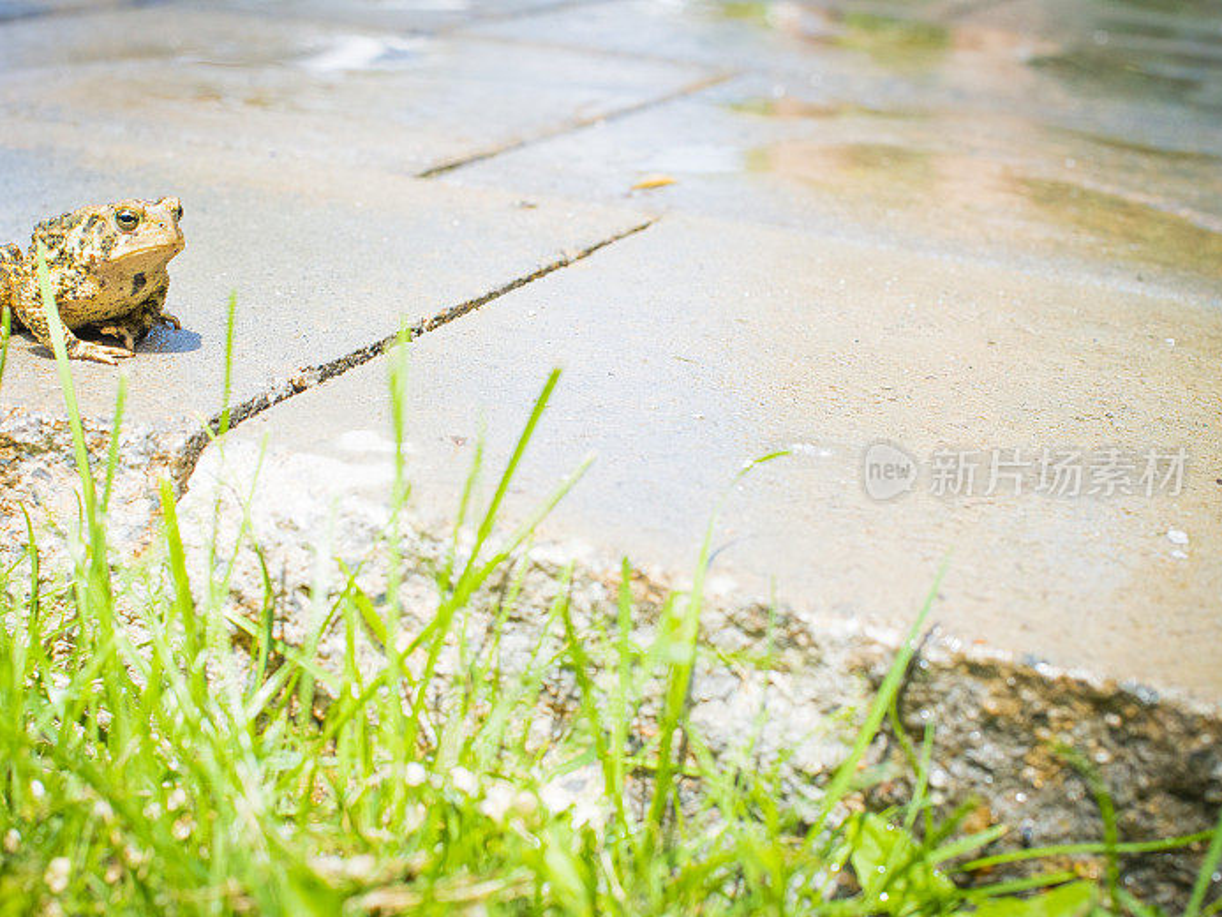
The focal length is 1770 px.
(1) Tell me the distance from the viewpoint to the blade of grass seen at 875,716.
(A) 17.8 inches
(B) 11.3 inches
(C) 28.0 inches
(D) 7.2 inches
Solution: A
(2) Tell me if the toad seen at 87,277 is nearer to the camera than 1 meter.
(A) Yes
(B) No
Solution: A
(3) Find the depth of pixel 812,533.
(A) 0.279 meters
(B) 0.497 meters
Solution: B
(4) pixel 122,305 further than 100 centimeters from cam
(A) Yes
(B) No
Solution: B
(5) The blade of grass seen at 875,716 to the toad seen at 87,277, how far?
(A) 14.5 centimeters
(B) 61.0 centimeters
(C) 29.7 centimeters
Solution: C
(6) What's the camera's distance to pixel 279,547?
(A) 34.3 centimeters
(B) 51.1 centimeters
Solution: B
